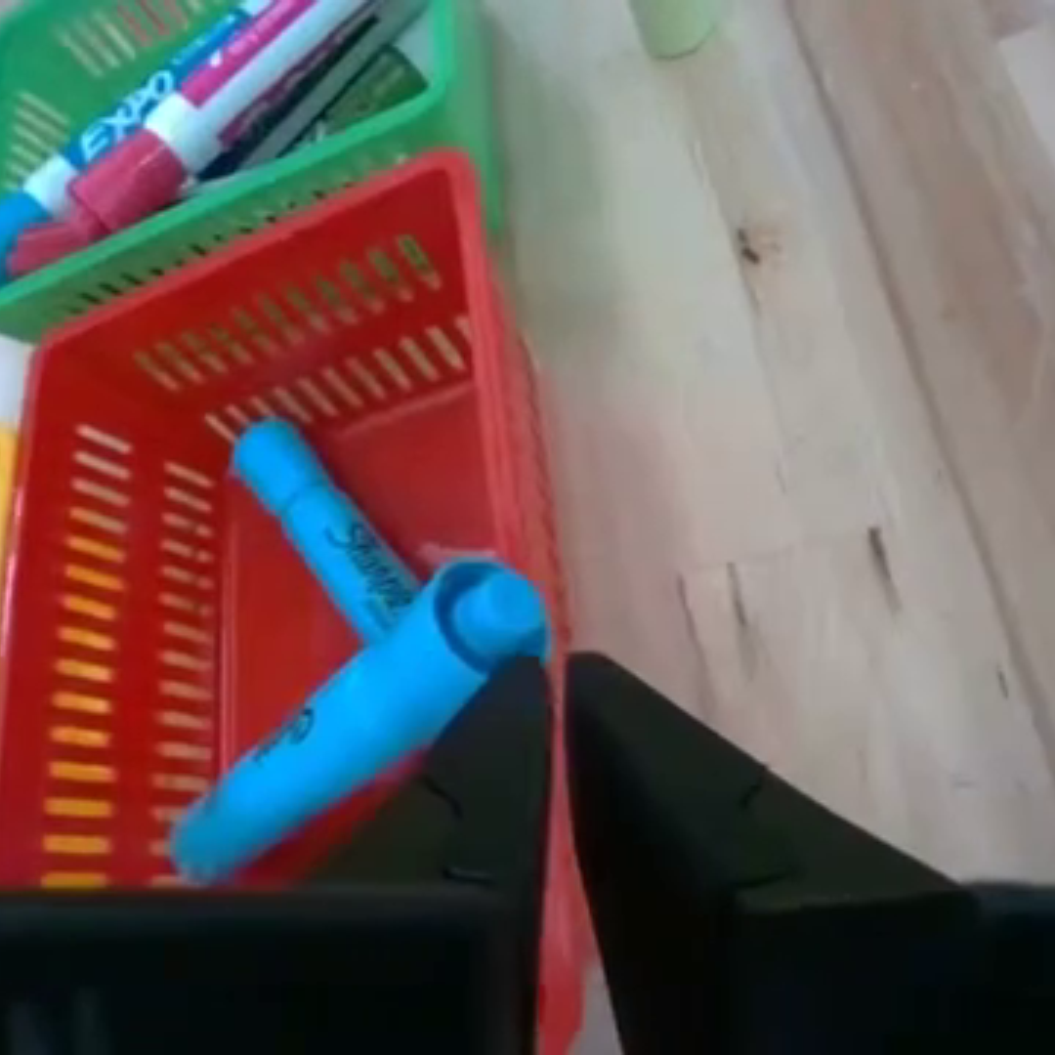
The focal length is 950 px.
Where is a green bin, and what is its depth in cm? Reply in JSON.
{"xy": [74, 54], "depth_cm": 28.7}
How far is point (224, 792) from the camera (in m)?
0.181
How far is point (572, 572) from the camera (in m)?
0.200
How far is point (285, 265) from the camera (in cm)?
19.6
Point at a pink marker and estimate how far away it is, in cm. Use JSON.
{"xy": [127, 189], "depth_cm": 21.5}
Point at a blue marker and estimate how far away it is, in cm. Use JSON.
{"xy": [394, 698], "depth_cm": 13.2}
